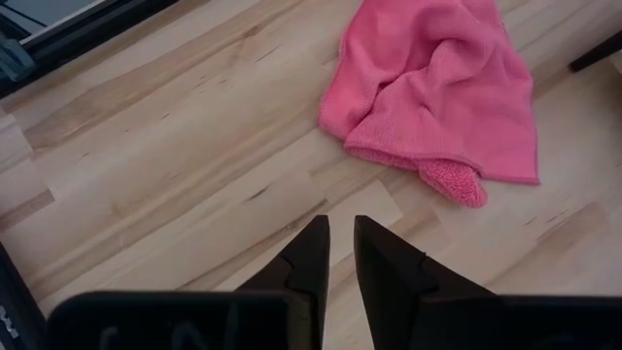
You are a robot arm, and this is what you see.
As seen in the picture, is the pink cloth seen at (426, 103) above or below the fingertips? Above.
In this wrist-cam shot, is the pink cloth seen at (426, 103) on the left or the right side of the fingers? Right.
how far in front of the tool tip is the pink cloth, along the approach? 7 in.
